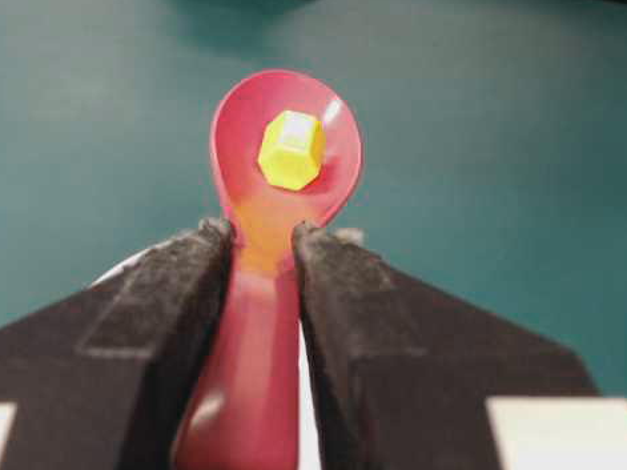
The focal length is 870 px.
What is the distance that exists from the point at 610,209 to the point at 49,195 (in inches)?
12.86

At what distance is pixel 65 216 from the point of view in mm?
432

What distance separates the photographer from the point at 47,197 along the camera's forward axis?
0.44 metres

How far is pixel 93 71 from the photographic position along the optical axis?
1.665 ft

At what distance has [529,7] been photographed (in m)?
0.67

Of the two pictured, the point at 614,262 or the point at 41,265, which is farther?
the point at 614,262

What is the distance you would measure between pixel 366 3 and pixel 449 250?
23.0 centimetres

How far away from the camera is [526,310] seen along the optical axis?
1.512 feet

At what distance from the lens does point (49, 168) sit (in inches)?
17.71

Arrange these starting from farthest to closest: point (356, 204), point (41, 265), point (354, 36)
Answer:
point (354, 36)
point (356, 204)
point (41, 265)

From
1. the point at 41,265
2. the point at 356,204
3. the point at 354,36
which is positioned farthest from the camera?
the point at 354,36

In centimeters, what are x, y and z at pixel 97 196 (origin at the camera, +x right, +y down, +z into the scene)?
(-11.2, -2.0, 44.5)

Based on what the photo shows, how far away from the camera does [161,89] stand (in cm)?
51.0

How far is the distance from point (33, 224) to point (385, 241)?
184 millimetres

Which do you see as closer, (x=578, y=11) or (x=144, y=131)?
(x=144, y=131)

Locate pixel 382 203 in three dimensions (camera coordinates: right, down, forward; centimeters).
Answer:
(3.9, -1.8, 48.9)

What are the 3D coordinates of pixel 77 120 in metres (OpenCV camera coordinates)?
(-0.132, -0.064, 0.477)

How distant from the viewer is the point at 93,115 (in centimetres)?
48.4

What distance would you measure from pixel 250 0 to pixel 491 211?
0.736 feet

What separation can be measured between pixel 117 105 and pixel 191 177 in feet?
0.22

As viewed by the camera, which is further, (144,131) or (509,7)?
(509,7)

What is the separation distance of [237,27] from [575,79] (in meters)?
0.24

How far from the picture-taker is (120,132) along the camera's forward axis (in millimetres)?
480
